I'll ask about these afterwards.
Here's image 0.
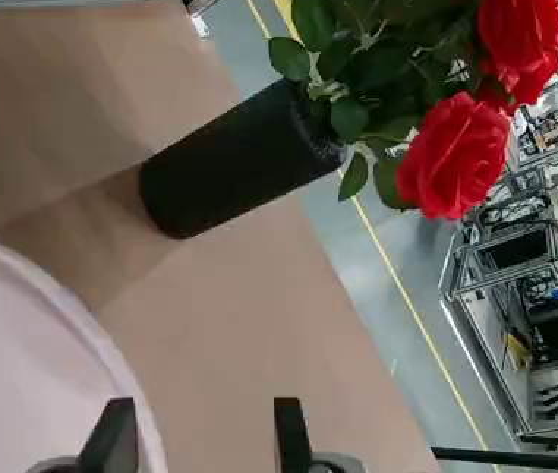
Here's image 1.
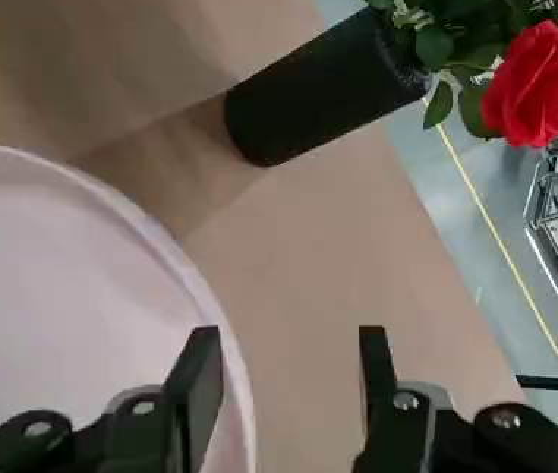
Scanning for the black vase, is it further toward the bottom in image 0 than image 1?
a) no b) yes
b
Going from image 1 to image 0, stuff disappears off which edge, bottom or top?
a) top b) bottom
b
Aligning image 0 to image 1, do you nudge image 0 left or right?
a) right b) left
a
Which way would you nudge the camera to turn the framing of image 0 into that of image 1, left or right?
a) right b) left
b
